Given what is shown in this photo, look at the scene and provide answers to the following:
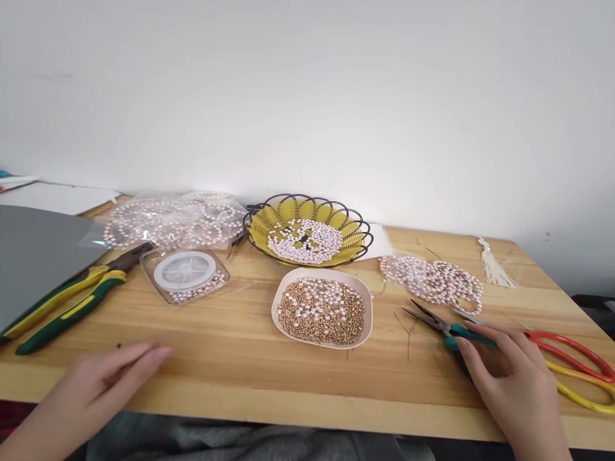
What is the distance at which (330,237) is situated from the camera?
450 mm

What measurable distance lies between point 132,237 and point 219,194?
17.9cm

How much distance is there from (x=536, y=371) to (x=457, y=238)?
13.15 inches

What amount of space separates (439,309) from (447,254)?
0.165 meters

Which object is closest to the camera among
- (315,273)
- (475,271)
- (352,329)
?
(352,329)

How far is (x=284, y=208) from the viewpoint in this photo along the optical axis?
1.540 ft

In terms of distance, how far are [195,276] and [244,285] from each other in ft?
0.240

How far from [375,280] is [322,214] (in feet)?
0.617

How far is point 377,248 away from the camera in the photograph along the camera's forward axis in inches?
18.24

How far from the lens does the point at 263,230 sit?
43.2 cm

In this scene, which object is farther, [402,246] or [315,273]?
[402,246]

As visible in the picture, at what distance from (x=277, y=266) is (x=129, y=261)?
223 mm

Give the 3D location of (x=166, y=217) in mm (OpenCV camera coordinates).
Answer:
(-246, -31, 408)

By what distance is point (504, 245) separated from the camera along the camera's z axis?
53.7 cm

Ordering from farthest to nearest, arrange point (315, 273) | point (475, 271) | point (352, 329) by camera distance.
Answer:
point (475, 271) > point (315, 273) > point (352, 329)

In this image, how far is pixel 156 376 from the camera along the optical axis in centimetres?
27.0

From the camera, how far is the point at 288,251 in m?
0.404

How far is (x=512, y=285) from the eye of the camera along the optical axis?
451mm

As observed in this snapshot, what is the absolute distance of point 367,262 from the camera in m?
0.439

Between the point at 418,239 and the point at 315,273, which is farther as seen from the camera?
the point at 418,239

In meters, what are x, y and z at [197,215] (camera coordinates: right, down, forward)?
(-0.195, -0.035, 0.417)

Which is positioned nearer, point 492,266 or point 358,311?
point 358,311

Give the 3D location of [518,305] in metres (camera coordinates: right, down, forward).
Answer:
(0.341, 0.158, 0.417)
